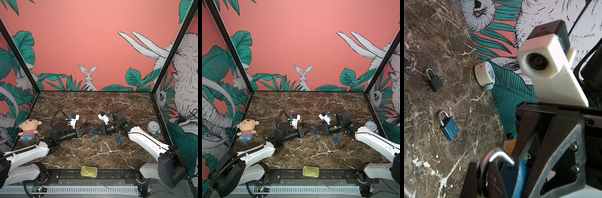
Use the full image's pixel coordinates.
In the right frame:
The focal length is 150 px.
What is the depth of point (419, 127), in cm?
28.1
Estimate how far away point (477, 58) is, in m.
0.660
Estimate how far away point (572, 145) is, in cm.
13.3
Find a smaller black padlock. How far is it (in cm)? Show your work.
Location: (435, 79)
Opposite edges: (427, 68), (439, 88)
Size in the image = √((439 - 427)² + (88 - 68)²) = 23 px
True size ≈ 5.2 cm
Distance = focal length × true size / size in the image = 150 × 5.2 / 23 = 33.9 cm
